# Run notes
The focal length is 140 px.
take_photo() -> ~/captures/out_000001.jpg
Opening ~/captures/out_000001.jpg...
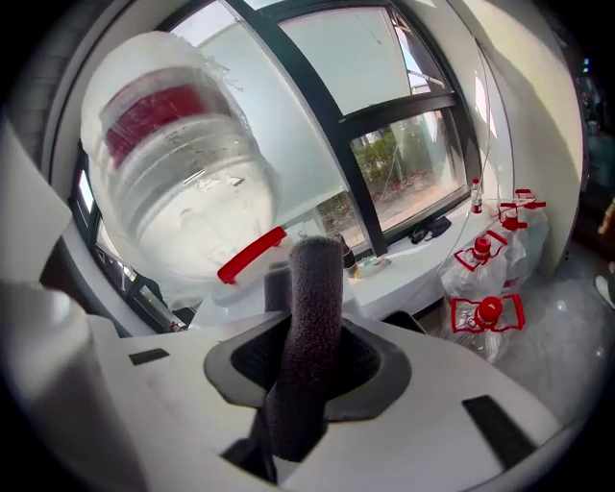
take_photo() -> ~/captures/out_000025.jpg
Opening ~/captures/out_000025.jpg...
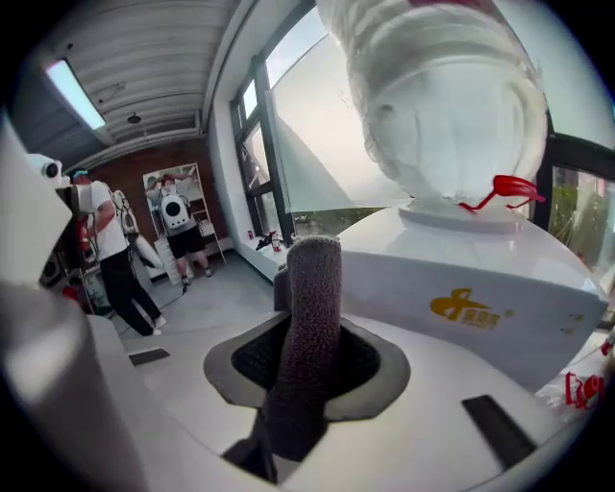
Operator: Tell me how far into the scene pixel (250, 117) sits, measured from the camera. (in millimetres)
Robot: 1350mm
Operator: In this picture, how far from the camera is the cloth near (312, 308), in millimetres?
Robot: 75mm
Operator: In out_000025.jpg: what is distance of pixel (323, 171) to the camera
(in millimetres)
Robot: 986mm
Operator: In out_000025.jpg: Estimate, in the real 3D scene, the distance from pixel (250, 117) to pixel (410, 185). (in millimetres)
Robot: 2046mm
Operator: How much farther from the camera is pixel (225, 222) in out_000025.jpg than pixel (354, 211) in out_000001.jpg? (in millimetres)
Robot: 2029mm
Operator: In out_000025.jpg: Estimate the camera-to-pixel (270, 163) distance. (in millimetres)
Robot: 1294mm
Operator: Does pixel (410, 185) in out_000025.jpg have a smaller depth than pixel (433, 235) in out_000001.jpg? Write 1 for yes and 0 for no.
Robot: 1
